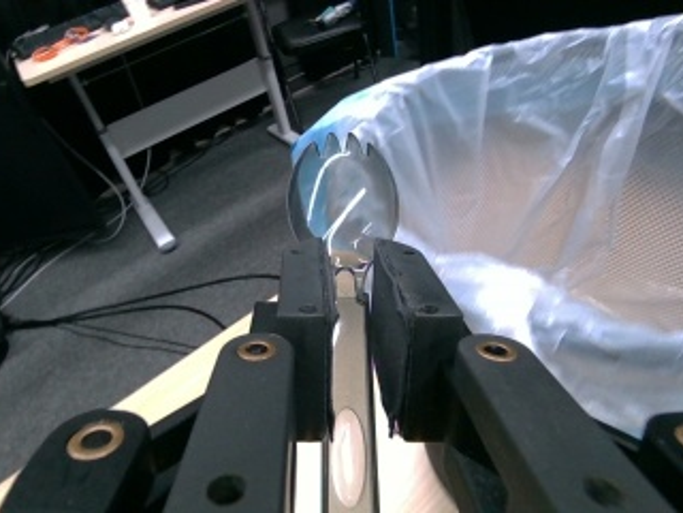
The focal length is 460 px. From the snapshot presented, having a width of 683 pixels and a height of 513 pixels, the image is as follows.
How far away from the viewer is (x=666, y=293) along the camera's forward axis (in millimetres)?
342

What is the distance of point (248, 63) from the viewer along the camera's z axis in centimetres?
201.6

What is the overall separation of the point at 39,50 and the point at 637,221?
1.604 m

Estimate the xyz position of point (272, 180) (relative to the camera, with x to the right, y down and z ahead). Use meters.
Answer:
(-0.302, -0.326, 1.980)

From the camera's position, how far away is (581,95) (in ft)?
0.983

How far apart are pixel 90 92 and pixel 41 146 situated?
0.328 metres

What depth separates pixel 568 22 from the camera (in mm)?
1177

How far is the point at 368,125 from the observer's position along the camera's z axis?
0.820 feet

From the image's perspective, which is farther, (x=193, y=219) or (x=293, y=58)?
(x=293, y=58)

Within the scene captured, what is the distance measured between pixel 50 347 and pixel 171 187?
0.912m

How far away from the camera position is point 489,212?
34.8 centimetres

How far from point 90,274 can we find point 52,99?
2.186ft

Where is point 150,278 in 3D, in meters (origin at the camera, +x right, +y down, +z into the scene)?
(-0.697, 0.082, 1.640)

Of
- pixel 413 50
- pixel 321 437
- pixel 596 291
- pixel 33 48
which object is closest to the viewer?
pixel 321 437

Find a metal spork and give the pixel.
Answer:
(346, 201)

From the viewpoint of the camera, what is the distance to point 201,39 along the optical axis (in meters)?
1.850

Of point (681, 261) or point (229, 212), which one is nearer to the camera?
point (681, 261)

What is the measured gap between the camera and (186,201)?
1.978 meters
